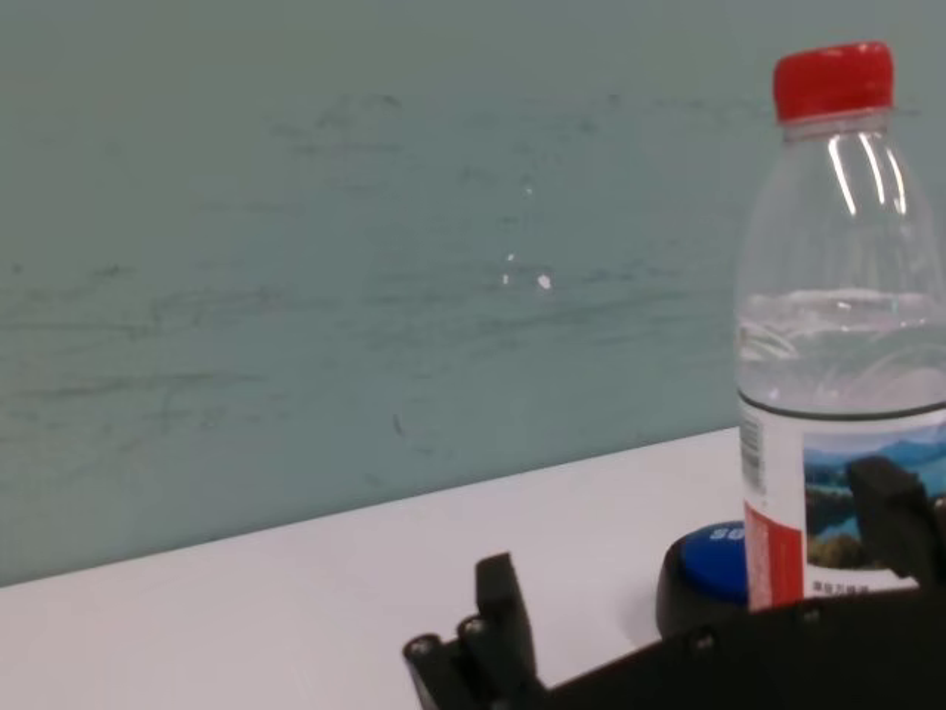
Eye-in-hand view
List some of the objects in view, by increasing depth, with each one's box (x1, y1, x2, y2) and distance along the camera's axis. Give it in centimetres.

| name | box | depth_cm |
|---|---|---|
| clear plastic water bottle | [736, 43, 946, 608] | 24.9 |
| blue and black button | [656, 521, 748, 638] | 35.4 |

